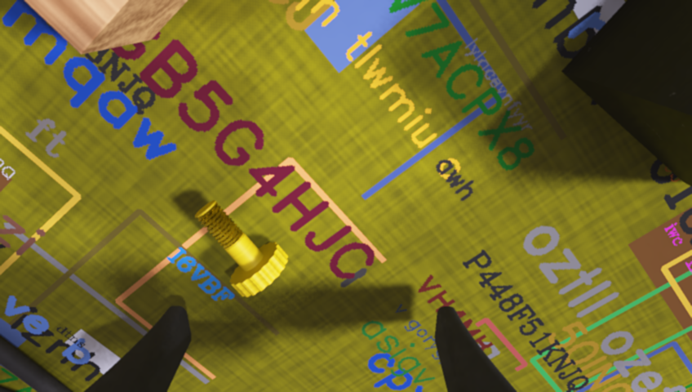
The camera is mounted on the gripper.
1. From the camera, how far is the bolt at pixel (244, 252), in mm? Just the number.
137
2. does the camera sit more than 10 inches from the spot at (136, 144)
no
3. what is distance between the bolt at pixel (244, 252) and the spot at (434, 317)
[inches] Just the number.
2.9
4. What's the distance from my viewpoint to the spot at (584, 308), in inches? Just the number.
6.3
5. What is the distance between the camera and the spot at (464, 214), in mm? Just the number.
146
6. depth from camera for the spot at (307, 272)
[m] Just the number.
0.155
